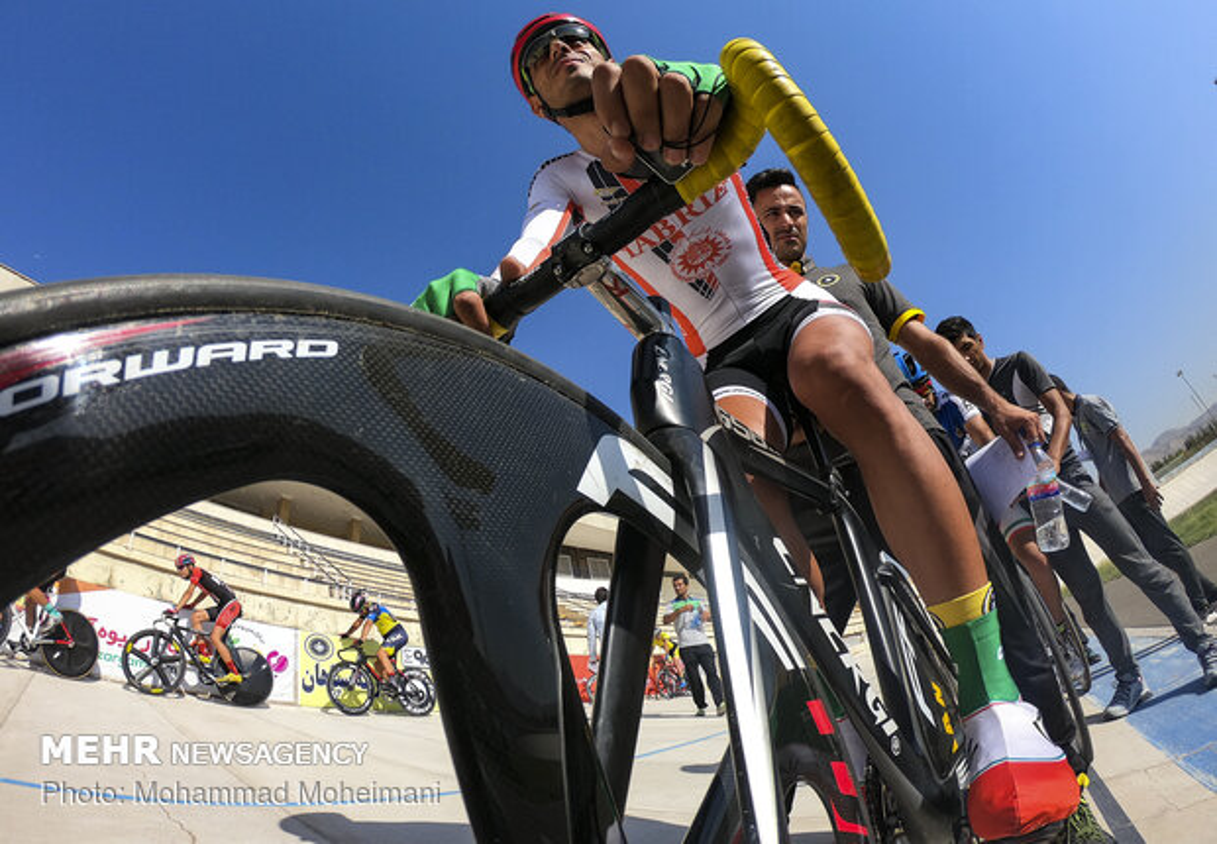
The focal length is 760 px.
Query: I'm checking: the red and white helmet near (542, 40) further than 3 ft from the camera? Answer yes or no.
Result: Yes.
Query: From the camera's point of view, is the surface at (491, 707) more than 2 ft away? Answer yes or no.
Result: Yes.
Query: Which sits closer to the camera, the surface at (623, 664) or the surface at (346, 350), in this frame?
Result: Comparing the surface at (623, 664) and the surface at (346, 350), the smaller distance from the camera belongs to the surface at (346, 350).
